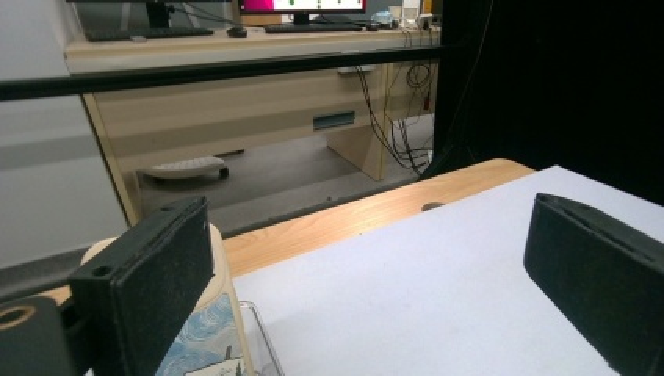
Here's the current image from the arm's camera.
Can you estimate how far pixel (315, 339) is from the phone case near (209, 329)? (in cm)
11.2 centimeters.
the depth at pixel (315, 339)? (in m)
0.289 meters.
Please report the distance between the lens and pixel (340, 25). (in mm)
1591 millimeters.
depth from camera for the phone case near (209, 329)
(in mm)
205 millimeters.
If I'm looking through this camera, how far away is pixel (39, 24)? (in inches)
36.2 inches.
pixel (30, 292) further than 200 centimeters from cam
No.
